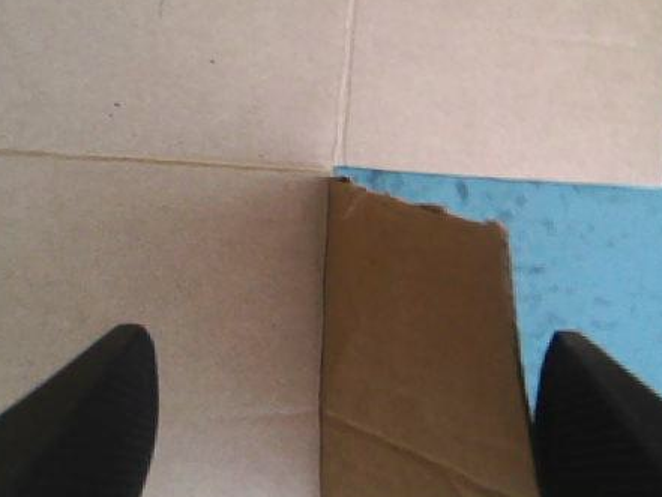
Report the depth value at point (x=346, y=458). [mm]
roughly 180 mm
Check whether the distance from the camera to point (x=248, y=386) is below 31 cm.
yep
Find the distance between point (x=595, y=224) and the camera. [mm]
roughly 231 mm
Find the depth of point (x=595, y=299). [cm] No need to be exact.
roughly 23 cm
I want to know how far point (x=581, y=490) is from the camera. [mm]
roughly 106 mm
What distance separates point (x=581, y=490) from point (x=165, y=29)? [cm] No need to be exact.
roughly 14 cm
